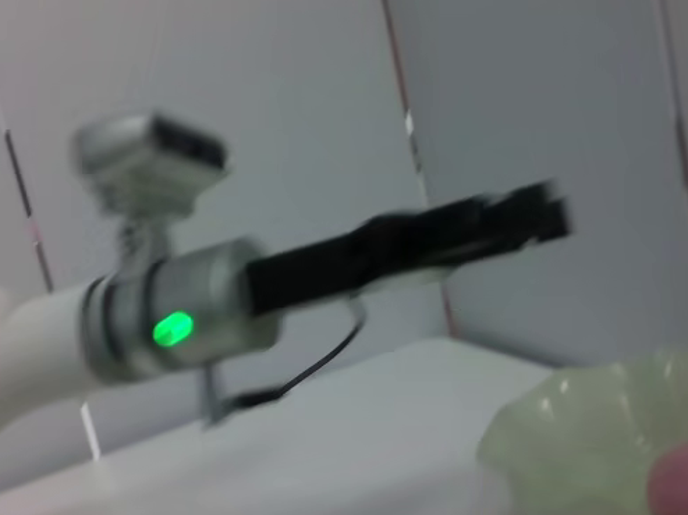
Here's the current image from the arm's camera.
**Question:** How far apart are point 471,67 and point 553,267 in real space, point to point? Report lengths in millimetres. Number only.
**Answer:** 198

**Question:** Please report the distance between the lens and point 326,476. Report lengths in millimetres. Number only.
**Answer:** 654

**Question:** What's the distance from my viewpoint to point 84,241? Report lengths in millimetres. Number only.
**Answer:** 812

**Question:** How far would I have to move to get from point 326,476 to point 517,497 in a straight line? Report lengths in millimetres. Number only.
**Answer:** 221

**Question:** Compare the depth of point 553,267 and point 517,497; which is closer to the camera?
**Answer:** point 517,497

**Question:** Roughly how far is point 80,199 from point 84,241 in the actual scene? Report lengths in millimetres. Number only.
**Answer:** 40

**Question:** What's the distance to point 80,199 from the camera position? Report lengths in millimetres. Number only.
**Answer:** 807

